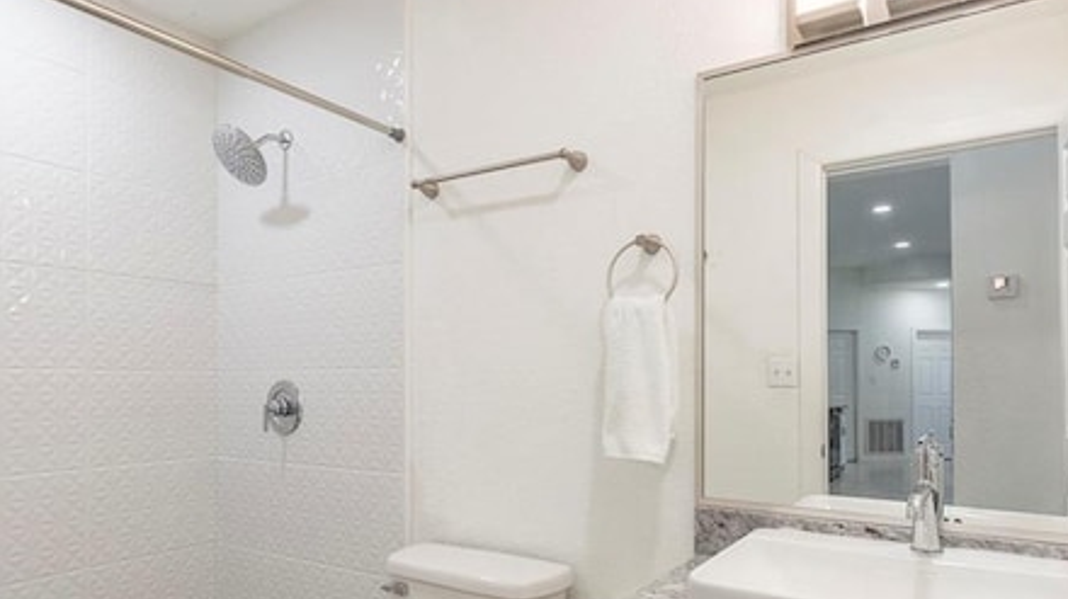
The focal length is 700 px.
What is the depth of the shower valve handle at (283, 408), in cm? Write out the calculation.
Endpoints: (283, 380), (283, 437)
True size ≈ 18.1 cm
Size in the image = 437 - 380 = 57 px
Distance = focal length × true size / size in the image = 700 × 18.1 / 57 = 222.3 cm
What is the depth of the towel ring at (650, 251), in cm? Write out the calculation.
Endpoints: (606, 270), (679, 270)
True size ≈ 15.7 cm
Size in the image = 679 - 606 = 73 px
Distance = focal length × true size / size in the image = 700 × 15.7 / 73 = 150.5 cm
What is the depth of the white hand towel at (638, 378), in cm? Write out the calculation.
Endpoints: (640, 291), (638, 461)
True size ≈ 35.4 cm
Size in the image = √((640 - 638)² + (461 - 291)²) = 170 px
Distance = focal length × true size / size in the image = 700 × 35.4 / 170 = 145.8 cm
